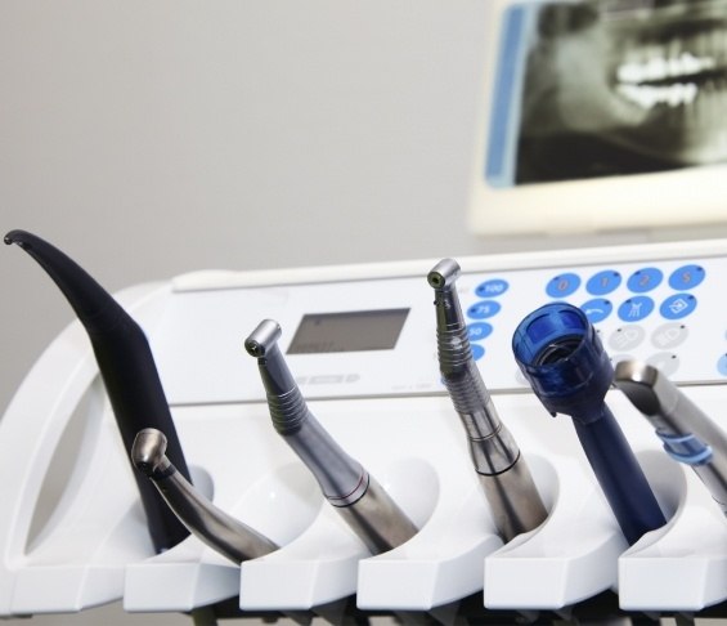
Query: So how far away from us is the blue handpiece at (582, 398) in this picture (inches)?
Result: about 30.8 inches
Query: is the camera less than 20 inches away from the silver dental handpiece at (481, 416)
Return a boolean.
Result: false
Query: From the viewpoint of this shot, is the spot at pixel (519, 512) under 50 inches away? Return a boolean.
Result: true
